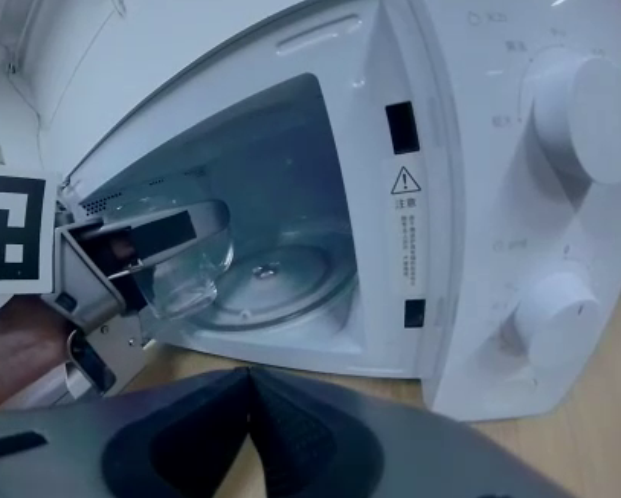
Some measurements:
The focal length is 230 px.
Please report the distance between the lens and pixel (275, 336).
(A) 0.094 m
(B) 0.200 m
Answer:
(B) 0.200 m
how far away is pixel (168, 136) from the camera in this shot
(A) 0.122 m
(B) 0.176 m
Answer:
(A) 0.122 m
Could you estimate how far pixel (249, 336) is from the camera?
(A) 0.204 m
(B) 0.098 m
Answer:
(A) 0.204 m
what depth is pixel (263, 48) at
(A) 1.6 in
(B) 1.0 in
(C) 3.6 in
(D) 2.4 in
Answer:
(C) 3.6 in
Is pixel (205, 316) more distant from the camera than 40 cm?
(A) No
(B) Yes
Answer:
(A) No
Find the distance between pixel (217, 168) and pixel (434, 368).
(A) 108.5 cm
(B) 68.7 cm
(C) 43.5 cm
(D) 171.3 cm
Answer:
(C) 43.5 cm
